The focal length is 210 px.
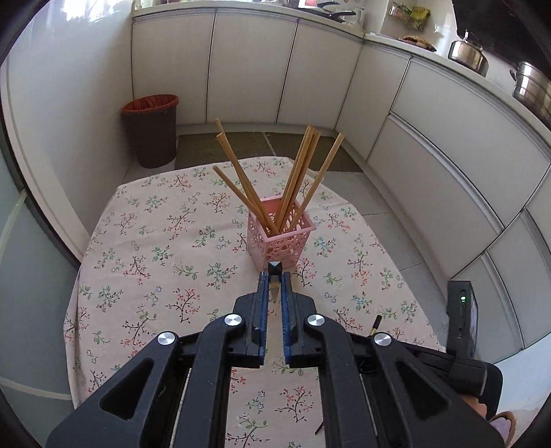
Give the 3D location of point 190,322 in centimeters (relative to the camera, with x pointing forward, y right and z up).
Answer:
(27.2, -12.3, -14.2)

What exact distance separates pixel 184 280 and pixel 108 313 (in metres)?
0.148

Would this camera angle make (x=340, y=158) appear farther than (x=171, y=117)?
Yes

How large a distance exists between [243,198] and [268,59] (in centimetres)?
100.7

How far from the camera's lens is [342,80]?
101.0 centimetres

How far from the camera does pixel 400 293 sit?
0.360m

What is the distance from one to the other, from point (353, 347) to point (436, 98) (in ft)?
3.118

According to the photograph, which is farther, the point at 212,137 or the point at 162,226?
the point at 212,137

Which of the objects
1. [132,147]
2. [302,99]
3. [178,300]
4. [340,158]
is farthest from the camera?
[340,158]

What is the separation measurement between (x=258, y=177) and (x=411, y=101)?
0.785 meters

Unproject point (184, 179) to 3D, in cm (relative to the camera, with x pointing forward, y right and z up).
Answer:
(45.0, -20.6, 10.1)

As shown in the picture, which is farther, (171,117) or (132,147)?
(132,147)

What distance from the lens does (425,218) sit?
2.425 feet

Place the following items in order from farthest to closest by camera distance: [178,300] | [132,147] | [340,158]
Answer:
[340,158], [132,147], [178,300]

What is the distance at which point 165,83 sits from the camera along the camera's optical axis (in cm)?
79.4

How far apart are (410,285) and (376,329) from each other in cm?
52.2

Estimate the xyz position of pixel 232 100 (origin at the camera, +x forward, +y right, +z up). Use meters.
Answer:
(0.994, -0.229, 0.659)

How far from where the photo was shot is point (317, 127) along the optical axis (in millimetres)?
1261

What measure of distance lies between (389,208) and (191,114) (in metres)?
1.146

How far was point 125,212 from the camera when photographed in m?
0.371

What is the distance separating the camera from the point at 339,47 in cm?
83.5

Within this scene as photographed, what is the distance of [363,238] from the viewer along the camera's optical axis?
1.445ft

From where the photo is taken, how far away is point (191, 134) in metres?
1.095
